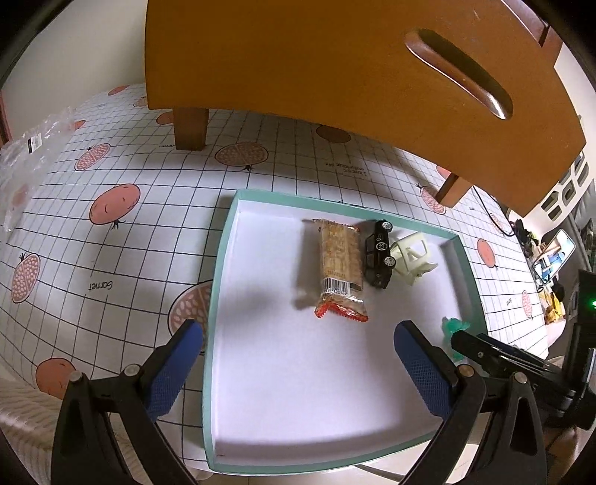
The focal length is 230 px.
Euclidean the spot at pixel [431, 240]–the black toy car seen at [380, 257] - 12.2 cm
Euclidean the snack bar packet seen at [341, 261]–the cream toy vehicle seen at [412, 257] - 8.6 cm
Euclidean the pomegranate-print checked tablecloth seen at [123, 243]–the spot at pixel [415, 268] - 29.9 cm
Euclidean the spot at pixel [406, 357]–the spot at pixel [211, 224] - 19.7 cm
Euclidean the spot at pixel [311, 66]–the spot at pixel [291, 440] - 24.1 cm
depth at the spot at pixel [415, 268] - 21.7 cm
